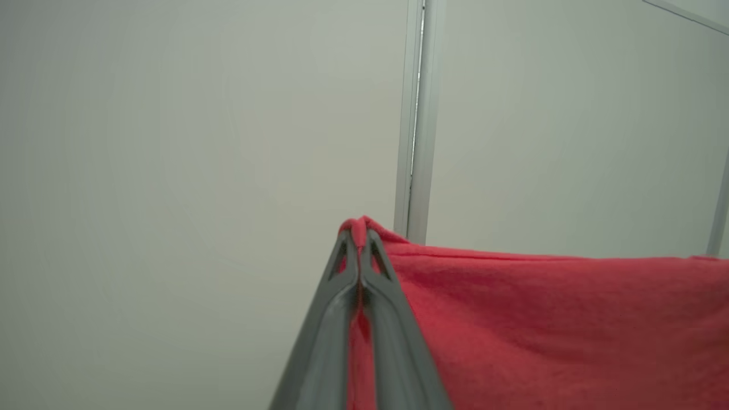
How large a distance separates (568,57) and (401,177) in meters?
0.490

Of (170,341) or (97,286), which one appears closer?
(97,286)

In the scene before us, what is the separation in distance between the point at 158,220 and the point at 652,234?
126.9 cm

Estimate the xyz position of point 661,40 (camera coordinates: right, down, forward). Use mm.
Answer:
(744, -444, 650)

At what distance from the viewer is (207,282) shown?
485mm

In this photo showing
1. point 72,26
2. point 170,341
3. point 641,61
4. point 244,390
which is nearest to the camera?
point 72,26

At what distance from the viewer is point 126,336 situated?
1.499ft

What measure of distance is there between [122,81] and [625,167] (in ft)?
3.708

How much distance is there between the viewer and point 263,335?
52.9 cm

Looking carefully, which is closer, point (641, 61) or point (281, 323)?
point (281, 323)

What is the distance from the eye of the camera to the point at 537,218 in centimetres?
67.5

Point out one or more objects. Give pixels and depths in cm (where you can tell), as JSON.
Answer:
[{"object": "garment", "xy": [541, 319]}, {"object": "vertical metal strip", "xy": [416, 114], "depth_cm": 55.1}]

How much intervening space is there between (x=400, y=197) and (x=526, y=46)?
42.9 cm

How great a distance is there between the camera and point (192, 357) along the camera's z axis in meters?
0.495

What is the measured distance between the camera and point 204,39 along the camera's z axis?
0.428m

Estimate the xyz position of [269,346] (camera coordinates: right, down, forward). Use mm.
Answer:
(-188, 253, 535)

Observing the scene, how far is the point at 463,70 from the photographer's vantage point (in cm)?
55.7

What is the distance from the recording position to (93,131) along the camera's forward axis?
1.318 feet
